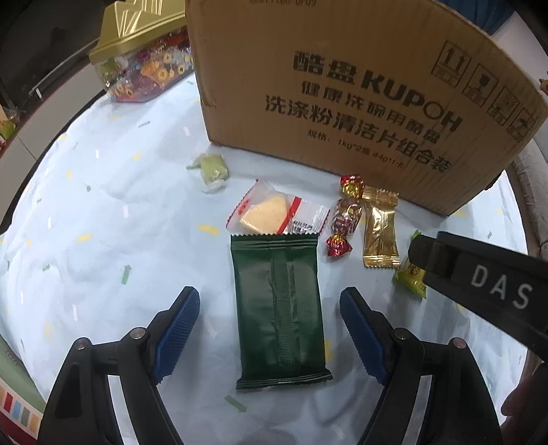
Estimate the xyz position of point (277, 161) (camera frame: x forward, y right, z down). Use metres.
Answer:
(0.172, 0.003, -0.049)

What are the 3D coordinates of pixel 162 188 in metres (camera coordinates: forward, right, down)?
(0.158, -0.089, -0.028)

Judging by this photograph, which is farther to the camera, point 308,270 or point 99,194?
point 99,194

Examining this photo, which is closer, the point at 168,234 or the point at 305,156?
the point at 168,234

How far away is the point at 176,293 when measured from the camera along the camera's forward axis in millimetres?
123

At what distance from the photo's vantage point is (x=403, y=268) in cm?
13.2

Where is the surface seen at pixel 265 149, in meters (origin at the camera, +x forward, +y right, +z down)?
(0.167, -0.006, -0.058)

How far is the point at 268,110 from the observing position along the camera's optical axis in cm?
13.2

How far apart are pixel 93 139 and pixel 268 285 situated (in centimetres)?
27.5

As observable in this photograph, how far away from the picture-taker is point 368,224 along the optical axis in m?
0.14

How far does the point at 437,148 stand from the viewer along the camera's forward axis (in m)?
0.11

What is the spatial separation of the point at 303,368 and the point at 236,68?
0.18 metres

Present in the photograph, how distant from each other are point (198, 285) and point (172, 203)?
0.07 m

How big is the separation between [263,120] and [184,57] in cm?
22.2

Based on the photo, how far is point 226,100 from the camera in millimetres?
132

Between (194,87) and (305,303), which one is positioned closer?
(305,303)

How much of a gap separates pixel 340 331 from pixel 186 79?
0.34m

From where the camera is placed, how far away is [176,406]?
0.09 m

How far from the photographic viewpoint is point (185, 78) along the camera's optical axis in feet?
0.81

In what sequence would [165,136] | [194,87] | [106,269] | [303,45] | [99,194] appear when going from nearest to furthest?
1. [303,45]
2. [106,269]
3. [99,194]
4. [165,136]
5. [194,87]

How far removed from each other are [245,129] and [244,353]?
14.9 cm

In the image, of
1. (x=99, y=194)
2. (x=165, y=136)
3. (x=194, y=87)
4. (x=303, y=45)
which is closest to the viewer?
(x=303, y=45)

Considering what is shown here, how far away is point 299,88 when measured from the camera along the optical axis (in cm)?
11.1
